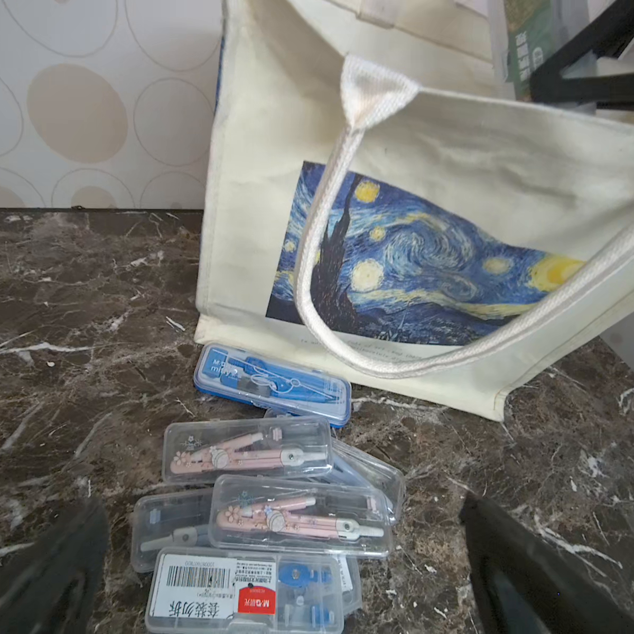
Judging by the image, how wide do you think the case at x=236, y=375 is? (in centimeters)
~4.7 cm
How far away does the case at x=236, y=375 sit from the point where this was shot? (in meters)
~0.347 m
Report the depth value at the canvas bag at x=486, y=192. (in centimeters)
~22.2 cm
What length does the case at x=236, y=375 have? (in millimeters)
~156 mm
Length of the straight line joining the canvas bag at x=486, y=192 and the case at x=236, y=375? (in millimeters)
~248 mm
